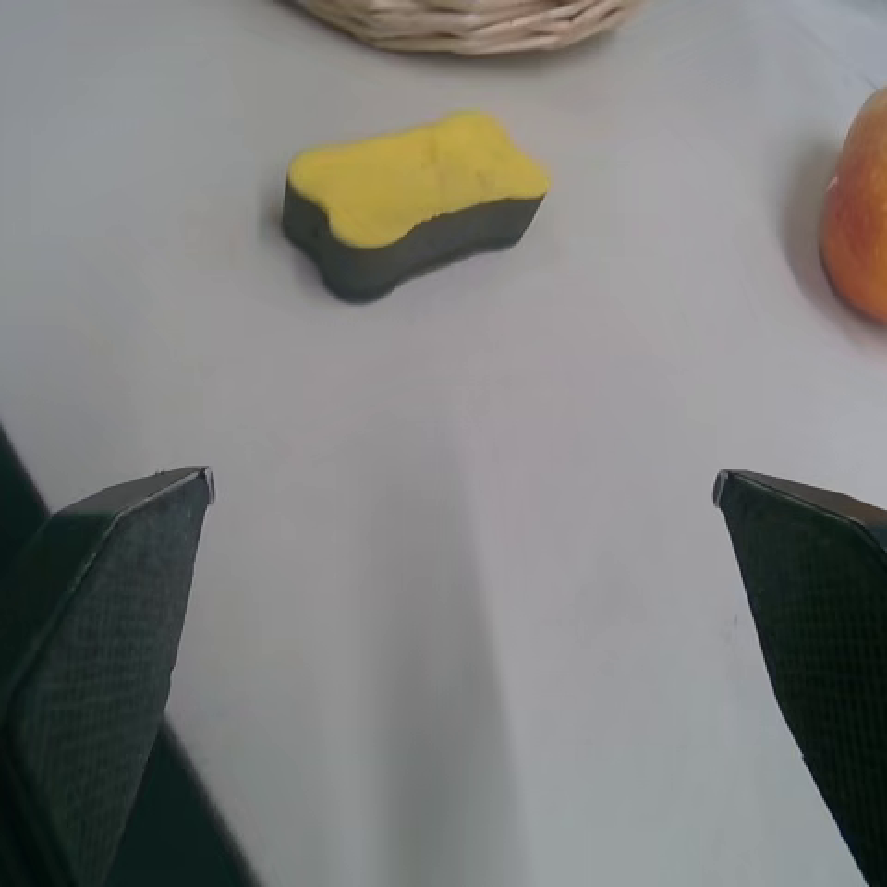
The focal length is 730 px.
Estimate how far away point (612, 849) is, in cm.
15.4
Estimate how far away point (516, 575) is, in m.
0.185
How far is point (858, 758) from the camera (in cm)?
7.0
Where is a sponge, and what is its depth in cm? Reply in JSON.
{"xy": [387, 207], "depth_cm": 19.8}
